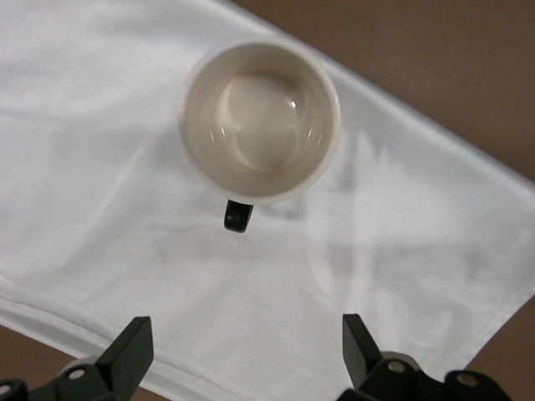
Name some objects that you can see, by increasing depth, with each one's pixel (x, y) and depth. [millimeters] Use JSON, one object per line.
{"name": "white mug", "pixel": [259, 118], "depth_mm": 269}
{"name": "white cloth", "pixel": [410, 229], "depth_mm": 287}

